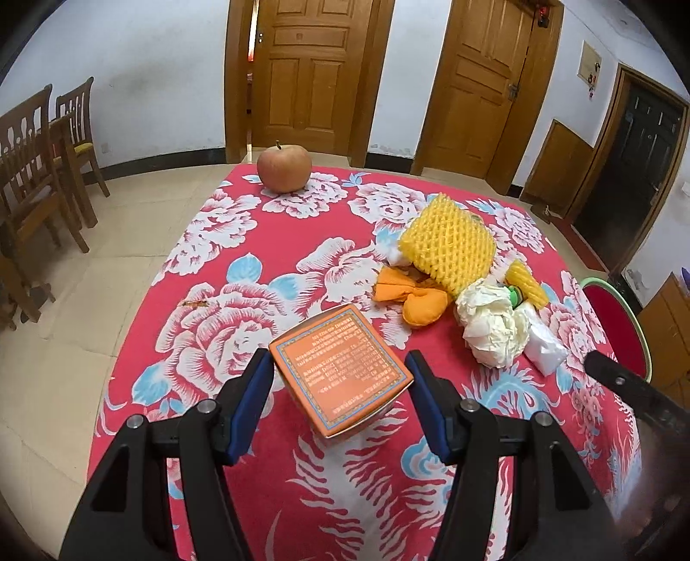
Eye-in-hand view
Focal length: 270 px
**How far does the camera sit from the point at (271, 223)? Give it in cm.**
28 cm.

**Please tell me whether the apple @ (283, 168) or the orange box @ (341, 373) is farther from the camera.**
The apple.

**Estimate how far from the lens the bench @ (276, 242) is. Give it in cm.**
26 cm.

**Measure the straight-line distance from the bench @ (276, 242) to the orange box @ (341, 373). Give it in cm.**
19 cm.

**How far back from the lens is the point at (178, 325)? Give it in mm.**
176 mm.

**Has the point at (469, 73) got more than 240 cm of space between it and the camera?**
No.

